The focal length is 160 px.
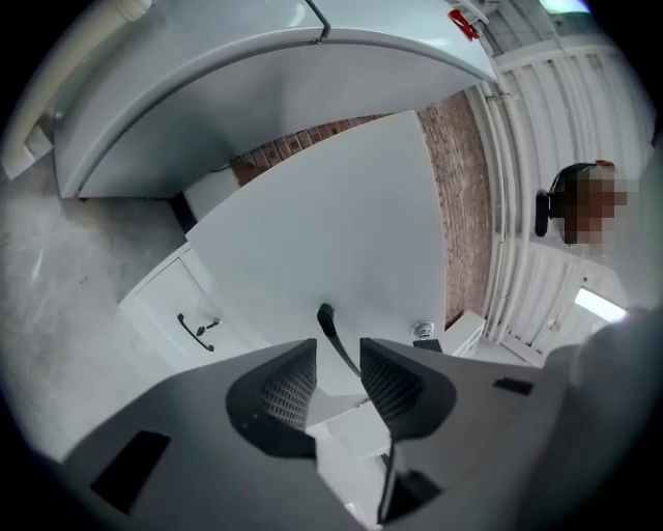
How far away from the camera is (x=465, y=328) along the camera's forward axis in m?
1.381

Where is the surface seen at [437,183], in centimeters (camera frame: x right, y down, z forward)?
(76.0, -59.6, 95.0)

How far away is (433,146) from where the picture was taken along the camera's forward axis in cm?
85.3

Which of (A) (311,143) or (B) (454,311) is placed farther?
(B) (454,311)

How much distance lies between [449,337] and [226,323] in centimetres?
198.4

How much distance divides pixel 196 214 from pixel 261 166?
386 mm

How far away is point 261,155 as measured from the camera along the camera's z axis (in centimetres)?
61.9

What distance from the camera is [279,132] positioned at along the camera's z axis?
516 millimetres

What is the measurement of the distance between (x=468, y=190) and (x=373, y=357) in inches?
66.91

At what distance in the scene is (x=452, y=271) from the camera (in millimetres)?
1280

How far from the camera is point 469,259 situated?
52.77 inches

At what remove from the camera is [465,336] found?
1.308m

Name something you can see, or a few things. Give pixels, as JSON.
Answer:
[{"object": "handle", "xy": [329, 331]}]

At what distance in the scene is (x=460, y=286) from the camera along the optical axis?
1417mm

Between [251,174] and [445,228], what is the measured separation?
4.563ft

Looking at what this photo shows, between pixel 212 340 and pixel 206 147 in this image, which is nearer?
pixel 212 340

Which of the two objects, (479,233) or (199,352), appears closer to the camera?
(199,352)

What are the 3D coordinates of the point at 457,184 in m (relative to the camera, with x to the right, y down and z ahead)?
(1.016, -0.661, 1.008)
